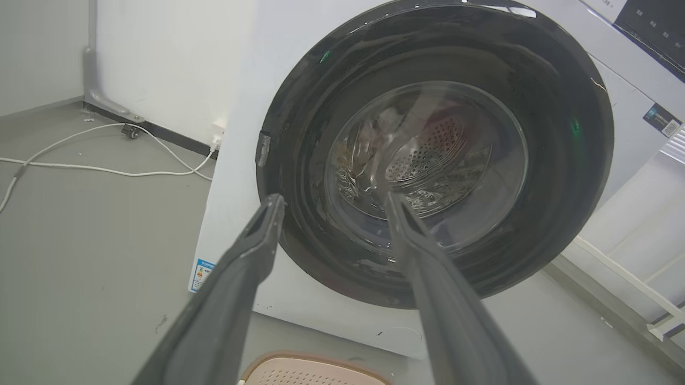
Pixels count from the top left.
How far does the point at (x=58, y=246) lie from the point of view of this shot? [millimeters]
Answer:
565
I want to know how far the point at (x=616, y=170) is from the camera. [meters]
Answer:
0.392
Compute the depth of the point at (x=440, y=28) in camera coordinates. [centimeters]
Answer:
28.7
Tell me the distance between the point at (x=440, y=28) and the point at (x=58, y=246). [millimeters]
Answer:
866
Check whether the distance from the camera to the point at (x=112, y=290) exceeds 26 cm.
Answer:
yes
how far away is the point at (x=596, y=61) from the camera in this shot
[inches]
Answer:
13.6
